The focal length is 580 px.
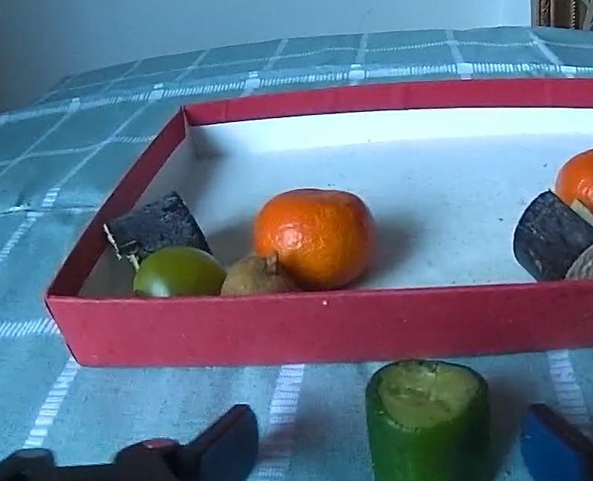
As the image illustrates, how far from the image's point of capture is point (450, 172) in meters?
0.292

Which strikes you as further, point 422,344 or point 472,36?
point 472,36

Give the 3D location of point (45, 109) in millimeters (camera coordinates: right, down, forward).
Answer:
(-256, -132, 539)

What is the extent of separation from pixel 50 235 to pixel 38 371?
0.114 meters

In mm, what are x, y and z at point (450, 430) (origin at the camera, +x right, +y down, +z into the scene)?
(36, 45, 130)

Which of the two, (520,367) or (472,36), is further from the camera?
(472,36)

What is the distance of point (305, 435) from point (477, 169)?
0.182m

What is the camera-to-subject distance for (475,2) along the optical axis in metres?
0.833

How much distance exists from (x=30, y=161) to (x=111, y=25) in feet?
1.479

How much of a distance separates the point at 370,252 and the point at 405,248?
0.106 feet

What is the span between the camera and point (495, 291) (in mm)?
163

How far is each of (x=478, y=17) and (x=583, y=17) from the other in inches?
6.63

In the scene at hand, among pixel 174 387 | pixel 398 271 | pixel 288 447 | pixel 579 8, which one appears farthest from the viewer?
pixel 579 8

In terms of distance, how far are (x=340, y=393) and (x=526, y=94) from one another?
22.8 cm

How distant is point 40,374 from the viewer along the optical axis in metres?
0.212

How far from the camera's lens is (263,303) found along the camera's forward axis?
6.91 inches

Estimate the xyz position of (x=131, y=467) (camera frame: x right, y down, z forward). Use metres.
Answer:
(-0.030, 0.039, 0.093)

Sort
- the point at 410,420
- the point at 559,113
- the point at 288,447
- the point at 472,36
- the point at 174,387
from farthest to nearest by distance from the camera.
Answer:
the point at 472,36, the point at 559,113, the point at 174,387, the point at 288,447, the point at 410,420

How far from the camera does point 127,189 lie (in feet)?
0.881

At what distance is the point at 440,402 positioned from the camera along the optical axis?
0.135 m

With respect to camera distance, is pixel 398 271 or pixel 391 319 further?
pixel 398 271

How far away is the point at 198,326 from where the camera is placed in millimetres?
187

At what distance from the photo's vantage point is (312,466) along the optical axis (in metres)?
0.159
